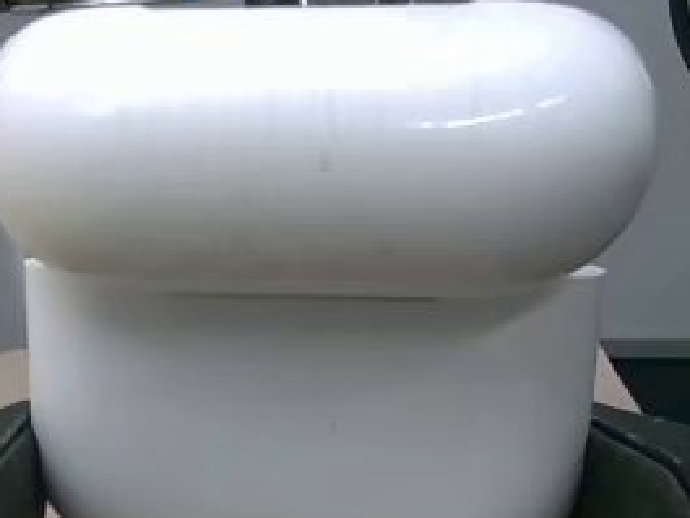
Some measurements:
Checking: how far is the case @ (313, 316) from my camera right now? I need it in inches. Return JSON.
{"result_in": 3.2}

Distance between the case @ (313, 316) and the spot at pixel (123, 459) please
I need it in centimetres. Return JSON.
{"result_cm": 1.9}

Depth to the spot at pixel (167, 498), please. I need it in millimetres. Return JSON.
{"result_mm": 82}

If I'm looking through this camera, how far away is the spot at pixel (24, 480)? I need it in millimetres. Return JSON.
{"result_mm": 84}

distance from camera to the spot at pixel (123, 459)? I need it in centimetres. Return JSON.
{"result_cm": 8.1}

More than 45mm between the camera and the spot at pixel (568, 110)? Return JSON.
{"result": true}

